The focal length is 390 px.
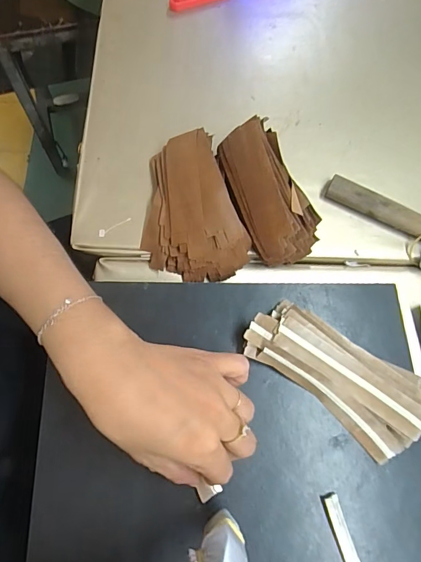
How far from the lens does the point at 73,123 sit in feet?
3.690

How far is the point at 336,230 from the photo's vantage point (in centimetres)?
39.6

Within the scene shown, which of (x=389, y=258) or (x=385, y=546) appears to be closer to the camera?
(x=385, y=546)

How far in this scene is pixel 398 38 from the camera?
470 millimetres

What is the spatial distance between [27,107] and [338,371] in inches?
36.09

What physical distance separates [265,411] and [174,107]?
322 mm

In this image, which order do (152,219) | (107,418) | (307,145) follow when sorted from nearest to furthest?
(107,418) < (152,219) < (307,145)

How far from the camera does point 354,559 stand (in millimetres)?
306

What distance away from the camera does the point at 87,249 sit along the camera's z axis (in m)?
0.366

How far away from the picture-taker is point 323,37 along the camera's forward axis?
461 millimetres

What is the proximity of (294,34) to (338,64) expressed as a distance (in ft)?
0.212

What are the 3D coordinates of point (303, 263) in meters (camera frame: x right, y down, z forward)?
(0.089, -0.020, 0.393)

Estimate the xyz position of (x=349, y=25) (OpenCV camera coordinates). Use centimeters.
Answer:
(17.0, -31.9, 47.2)

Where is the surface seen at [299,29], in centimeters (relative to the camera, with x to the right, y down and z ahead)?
(10.6, -30.7, 45.8)

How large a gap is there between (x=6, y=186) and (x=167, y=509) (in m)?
0.277

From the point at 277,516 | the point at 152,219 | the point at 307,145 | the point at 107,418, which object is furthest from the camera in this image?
the point at 307,145

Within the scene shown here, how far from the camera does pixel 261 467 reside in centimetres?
31.8

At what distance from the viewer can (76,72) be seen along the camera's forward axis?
32.69 inches

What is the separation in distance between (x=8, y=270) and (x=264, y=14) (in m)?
0.431

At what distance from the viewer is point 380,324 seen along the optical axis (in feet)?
1.176

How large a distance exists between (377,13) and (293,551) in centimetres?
57.3

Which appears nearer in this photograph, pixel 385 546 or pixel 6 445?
pixel 385 546

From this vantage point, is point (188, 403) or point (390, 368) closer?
point (188, 403)
